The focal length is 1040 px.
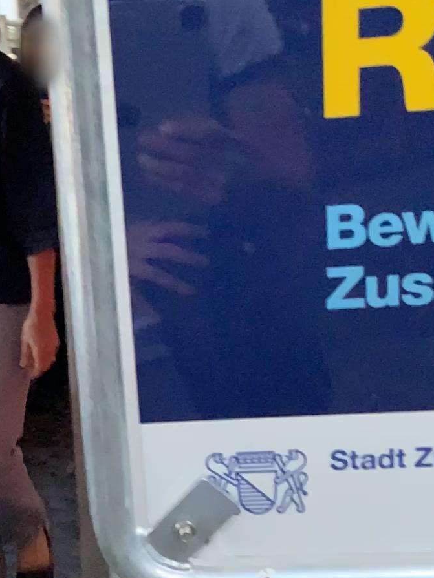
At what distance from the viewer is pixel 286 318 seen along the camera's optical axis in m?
0.60

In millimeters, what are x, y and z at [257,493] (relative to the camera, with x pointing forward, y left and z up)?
(625, -24, -123)

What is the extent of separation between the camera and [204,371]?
23.8 inches

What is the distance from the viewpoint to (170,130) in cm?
57

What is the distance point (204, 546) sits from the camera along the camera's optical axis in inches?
25.0

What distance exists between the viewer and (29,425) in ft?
7.43

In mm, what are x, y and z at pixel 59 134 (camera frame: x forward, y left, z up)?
(1088, 167, 163)

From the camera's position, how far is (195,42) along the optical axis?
554 mm

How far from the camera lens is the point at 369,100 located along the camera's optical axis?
0.56m

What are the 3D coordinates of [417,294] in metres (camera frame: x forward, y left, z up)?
(0.59, -0.11, 0.00)

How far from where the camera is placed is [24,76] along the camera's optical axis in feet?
6.78

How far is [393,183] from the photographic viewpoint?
576 mm
